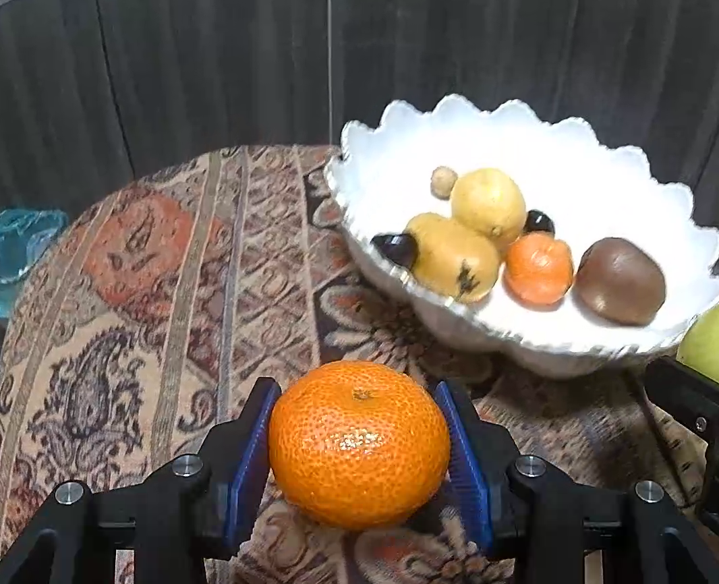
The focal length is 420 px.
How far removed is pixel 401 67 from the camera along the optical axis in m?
0.636

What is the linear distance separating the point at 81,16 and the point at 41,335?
0.621 metres

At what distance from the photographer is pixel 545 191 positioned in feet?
1.099

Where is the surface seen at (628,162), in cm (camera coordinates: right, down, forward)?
(23.6, -11.2, 29.6)

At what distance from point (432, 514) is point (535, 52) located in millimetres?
760

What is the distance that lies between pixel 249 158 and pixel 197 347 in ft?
0.754

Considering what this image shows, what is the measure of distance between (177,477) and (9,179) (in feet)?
3.250

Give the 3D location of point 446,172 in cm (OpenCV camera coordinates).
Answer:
(7.0, -9.5, 31.8)

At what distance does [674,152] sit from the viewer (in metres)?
0.414

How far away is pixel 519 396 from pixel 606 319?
85mm

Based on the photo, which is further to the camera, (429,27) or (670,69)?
(429,27)

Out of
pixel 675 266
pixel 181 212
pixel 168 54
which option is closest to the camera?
pixel 675 266

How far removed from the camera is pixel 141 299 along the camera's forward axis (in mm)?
249

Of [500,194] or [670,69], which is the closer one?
[500,194]

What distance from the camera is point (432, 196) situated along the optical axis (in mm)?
328

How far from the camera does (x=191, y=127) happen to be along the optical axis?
67.1 cm

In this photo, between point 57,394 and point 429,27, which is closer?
point 57,394

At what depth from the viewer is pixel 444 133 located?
1.123 feet

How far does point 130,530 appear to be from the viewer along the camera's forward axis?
0.201 ft

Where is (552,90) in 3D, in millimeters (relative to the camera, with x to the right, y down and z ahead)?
(376, -388, 675)

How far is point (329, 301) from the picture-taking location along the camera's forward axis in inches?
10.19

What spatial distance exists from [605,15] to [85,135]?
961 millimetres

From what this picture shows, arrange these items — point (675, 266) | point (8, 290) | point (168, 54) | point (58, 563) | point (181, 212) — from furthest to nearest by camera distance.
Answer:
1. point (8, 290)
2. point (168, 54)
3. point (181, 212)
4. point (675, 266)
5. point (58, 563)
